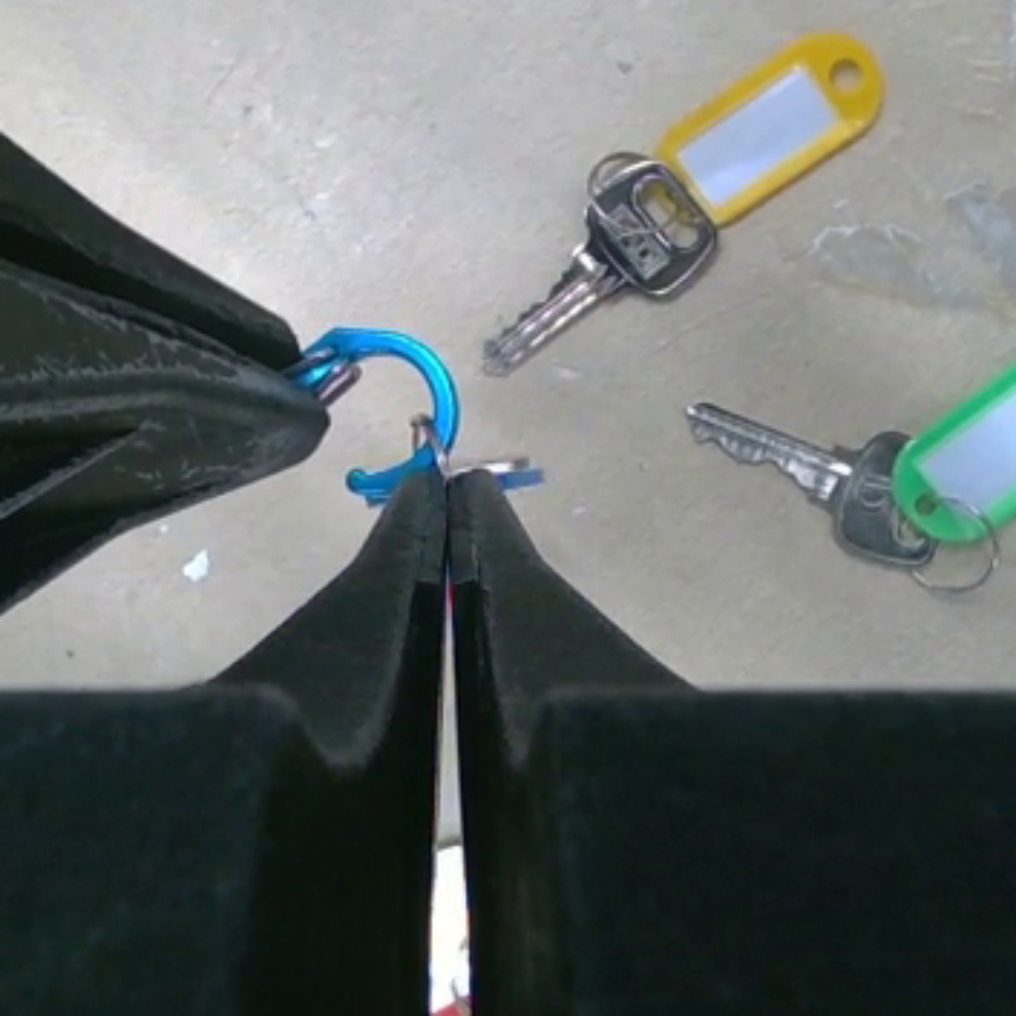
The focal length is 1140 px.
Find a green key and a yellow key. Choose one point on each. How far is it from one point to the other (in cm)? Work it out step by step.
Green key: at (1008, 444), depth ≈ 21.3 cm
Yellow key: at (804, 105), depth ≈ 22.1 cm
Gap in the image plane ≈ 7.5 cm
Depth gap = 22.1 − 21.3 = 0.8 cm
Straight-line distance = √(gap in the image plane² + depth gap²) = √(7.5² + 0.8²) = 7.5 cm
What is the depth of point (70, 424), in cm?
11.2
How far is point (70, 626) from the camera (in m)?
0.245
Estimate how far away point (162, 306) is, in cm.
12.1
